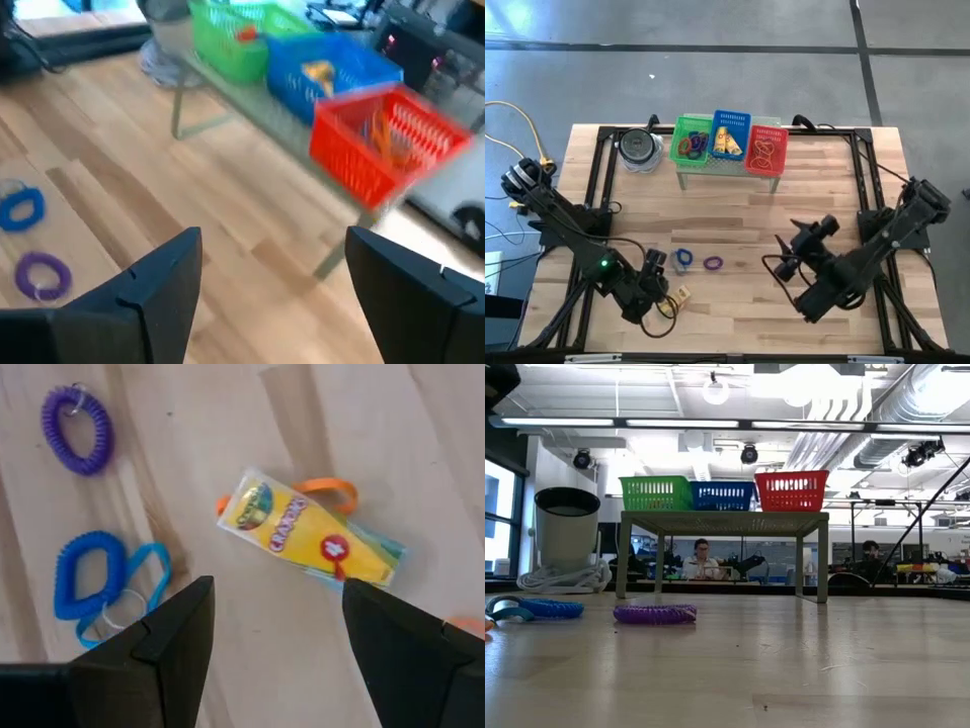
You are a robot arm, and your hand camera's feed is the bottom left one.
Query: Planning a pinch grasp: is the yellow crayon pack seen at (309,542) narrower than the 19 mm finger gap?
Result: no
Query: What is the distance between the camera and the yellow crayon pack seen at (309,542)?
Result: 18.6 cm
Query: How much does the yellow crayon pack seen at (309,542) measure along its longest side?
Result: 9.6 cm
